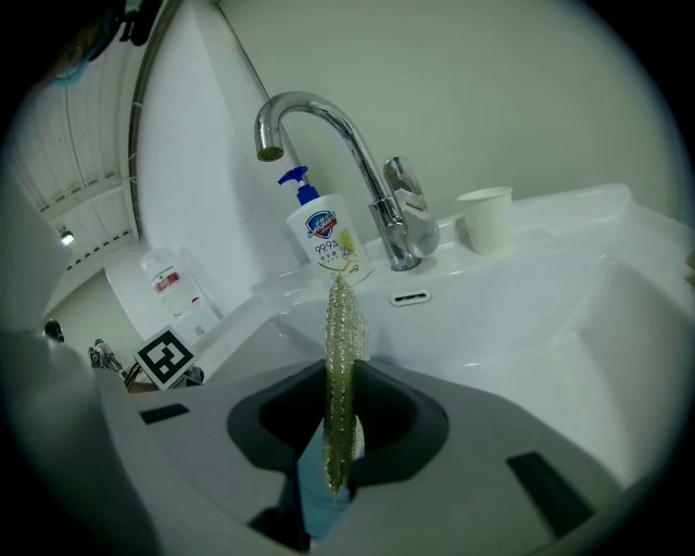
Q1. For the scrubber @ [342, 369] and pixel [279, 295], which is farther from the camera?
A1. Pixel [279, 295].

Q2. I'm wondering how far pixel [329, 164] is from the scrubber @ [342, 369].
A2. 478mm.

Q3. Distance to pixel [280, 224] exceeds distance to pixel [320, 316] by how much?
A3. 82mm.

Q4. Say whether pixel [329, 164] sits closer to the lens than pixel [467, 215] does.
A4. No.

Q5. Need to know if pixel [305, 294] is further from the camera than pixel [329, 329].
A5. Yes.

